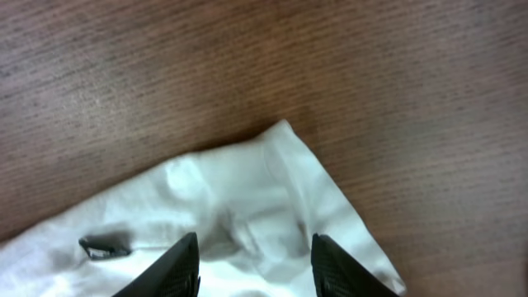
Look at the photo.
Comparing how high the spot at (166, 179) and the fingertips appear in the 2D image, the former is higher.
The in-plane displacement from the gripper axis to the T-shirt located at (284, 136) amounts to 8 mm right and 34 mm up.
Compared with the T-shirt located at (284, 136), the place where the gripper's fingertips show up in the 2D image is lower.
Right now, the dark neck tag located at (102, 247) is 74 mm from the gripper tips.
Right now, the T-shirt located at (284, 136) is 40 mm from the gripper tips.
